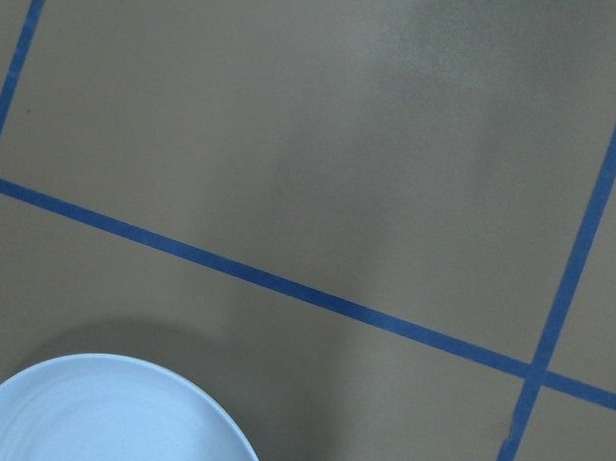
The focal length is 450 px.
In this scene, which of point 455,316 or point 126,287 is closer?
point 455,316

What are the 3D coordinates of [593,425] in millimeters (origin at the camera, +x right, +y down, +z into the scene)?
(177, 120, 279)

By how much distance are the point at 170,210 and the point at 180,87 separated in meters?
0.08

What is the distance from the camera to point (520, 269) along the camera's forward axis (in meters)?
0.28

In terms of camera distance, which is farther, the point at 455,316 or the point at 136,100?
the point at 136,100

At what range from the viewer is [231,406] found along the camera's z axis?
305mm

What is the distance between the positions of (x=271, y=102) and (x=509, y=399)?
0.24m

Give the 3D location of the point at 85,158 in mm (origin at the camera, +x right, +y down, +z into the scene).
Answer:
(-155, -50, 316)

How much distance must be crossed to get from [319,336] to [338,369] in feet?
0.08

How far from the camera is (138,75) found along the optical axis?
1.024ft

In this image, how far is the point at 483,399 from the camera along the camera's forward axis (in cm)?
28.7

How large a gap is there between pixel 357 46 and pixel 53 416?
0.32 m

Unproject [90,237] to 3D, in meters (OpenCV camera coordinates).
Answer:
(-0.151, 0.005, 0.315)

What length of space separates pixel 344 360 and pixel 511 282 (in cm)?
11.6

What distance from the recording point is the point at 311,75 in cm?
30.0

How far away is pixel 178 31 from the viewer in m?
0.31

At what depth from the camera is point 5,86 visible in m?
0.32

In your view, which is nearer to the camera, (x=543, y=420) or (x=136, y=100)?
(x=543, y=420)

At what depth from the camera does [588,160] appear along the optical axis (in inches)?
11.05

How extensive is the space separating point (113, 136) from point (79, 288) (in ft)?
0.36

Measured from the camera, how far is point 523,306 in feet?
0.93
